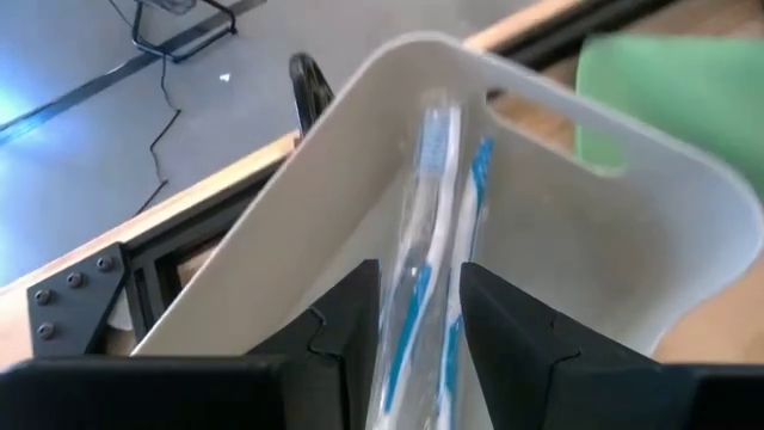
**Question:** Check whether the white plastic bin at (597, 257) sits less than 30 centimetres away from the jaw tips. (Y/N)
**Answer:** Y

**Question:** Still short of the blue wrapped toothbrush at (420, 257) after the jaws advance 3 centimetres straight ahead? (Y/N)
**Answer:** Y

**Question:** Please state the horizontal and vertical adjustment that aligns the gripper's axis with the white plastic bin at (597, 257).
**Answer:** 8.9 centimetres to the right, 2.3 centimetres down

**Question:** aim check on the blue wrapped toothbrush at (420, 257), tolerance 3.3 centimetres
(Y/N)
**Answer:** Y

